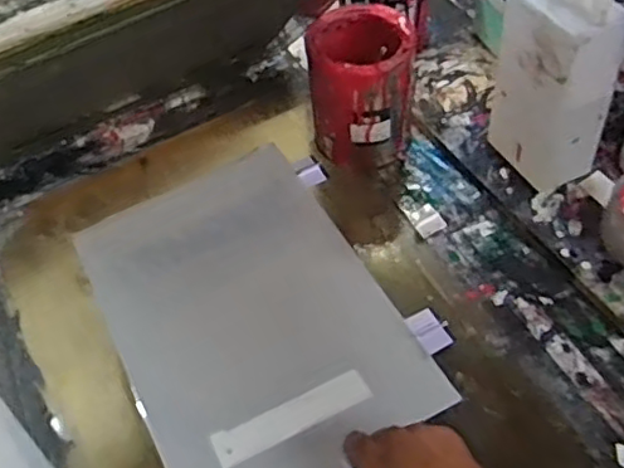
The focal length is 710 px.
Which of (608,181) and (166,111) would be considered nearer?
(608,181)

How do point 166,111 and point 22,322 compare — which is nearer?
point 22,322

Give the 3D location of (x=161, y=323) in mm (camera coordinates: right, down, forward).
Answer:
(-148, 85, 686)

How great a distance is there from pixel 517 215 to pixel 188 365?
0.35 m

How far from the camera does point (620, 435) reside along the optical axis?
617 mm

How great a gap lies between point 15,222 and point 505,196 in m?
0.53

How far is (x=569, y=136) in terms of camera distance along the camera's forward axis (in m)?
0.67

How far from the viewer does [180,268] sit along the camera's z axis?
0.71 meters

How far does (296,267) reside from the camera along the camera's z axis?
70.0 cm

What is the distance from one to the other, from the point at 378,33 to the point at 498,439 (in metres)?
0.39

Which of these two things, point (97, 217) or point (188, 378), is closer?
point (188, 378)

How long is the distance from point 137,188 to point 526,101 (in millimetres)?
426

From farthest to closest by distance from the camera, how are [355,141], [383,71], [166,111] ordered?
[166,111] > [355,141] > [383,71]

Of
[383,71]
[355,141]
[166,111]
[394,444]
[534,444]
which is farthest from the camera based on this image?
[166,111]

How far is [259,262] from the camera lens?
2.323 ft

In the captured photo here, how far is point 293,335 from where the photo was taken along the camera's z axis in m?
0.67

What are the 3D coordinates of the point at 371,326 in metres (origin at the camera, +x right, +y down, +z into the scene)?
(0.053, 0.084, 0.673)

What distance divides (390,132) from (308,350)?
0.812 feet

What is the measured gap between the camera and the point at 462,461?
0.51 meters

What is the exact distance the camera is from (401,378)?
2.117ft

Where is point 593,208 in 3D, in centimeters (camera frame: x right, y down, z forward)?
(27.7, -2.9, 73.0)

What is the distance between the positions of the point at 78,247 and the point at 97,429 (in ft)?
0.68

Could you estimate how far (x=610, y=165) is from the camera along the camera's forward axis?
74.9cm
